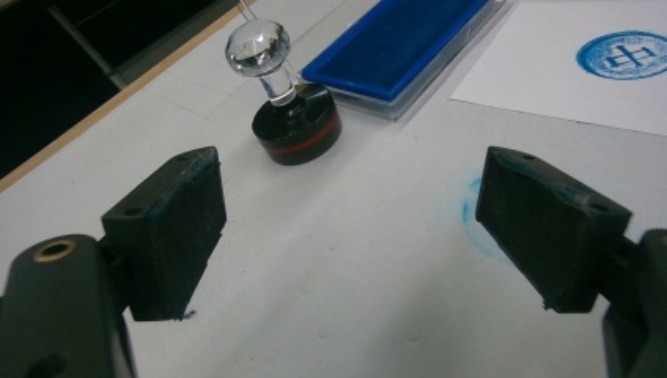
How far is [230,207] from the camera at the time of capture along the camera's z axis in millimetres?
207

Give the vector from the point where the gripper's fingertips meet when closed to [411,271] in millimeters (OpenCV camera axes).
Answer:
(28, 39, 37)

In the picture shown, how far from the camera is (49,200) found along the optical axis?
286mm

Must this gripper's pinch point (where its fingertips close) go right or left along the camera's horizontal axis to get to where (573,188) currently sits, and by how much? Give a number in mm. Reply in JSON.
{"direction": "right", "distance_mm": 49}

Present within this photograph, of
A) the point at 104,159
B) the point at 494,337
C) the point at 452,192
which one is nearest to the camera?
the point at 494,337

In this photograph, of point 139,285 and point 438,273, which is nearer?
point 139,285

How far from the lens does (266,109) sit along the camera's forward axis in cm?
20.9

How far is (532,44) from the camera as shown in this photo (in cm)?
20.8

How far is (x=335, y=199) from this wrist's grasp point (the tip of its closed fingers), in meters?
0.076

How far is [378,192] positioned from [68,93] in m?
1.636

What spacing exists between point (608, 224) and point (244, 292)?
14.5 cm

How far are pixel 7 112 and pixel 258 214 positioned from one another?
1602 millimetres

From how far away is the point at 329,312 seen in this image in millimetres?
145

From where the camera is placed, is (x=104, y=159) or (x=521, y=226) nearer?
(x=521, y=226)

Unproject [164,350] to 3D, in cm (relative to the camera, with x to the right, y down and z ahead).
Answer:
(-8.0, 7.6, 15.9)

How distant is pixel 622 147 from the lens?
148 mm

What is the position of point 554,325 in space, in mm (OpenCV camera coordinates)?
(75, 46, 116)

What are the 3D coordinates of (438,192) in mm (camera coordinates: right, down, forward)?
(50, 2, 165)

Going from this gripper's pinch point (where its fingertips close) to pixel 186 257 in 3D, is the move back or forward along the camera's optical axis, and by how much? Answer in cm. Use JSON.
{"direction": "back", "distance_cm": 2.7}

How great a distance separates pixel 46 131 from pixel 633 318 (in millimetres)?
1767

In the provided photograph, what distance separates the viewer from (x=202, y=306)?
0.168 meters

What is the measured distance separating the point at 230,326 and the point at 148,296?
0.307 ft

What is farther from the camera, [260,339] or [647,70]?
[647,70]

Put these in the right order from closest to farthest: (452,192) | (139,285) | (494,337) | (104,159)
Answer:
(139,285), (494,337), (452,192), (104,159)

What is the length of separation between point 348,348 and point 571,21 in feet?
0.758

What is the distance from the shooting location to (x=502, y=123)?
17.8 centimetres

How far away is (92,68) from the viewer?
137.0cm
